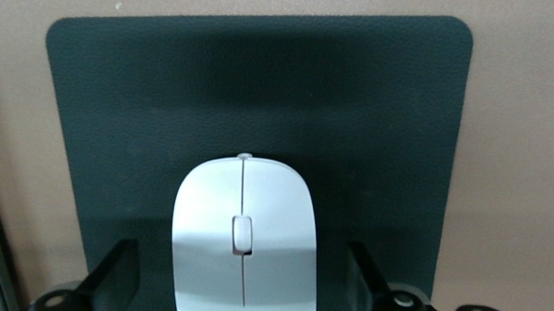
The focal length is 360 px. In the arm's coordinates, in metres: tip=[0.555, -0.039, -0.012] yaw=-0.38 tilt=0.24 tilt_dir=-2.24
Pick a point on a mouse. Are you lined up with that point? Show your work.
Mouse: pixel (243, 244)
Going straight down, the gripper lands at: (242, 249)
Error right in the image ≈ 0.004 m
Error up in the image ≈ 0.020 m
Image right, in the arm's axes = (cos(yaw), sin(yaw)) = (cos(-0.38), sin(-0.38)) = (0.929, -0.371)
Image up, in the arm's axes = (-sin(yaw), cos(yaw)) = (0.371, 0.929)
Move = error right × image right + error up × image up = 0.004 × (0.929, -0.371) + 0.020 × (0.371, 0.929) = (0.011, 0.017) m
Goal = tip + move = (0.555, -0.039) + (0.011, 0.017) = (0.566, -0.022) m
Length of the move = √(0.011² + 0.017²) = 0.02025 m
Lined up (within 0.02 m)? 0.02025 ≥ 0.02, so no
